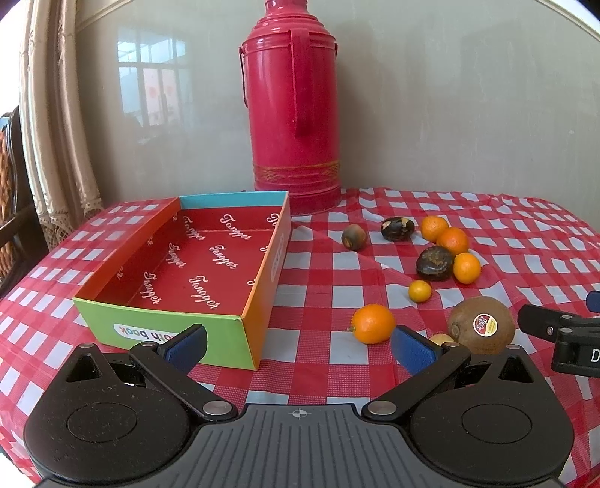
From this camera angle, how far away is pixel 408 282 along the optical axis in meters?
0.27

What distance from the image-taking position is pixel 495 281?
251 mm

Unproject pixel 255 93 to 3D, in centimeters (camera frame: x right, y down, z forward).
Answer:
(-6.4, -24.1, 35.2)

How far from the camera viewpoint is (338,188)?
1.466 ft

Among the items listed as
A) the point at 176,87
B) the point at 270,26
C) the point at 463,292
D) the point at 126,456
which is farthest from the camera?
the point at 176,87

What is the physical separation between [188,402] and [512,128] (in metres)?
0.69

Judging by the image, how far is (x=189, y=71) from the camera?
45.0 centimetres

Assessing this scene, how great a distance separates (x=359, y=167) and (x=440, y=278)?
1.086 ft

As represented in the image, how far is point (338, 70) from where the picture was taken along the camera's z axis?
0.43 metres

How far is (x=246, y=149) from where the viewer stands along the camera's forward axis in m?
0.53

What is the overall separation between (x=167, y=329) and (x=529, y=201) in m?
0.71

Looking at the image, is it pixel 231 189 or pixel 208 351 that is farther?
pixel 231 189

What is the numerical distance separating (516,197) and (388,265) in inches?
18.09

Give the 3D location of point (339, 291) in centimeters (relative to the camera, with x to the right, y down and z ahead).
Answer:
(3.9, 3.1, 27.3)

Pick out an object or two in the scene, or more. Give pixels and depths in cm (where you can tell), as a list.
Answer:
- empty cardboard box [259, 289]: 19.9 cm
- kiwi [482, 325]: 16.8 cm
- small yellow fruit [441, 339]

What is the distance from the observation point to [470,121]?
441 millimetres

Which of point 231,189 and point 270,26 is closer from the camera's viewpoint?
point 270,26

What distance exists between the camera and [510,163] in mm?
464
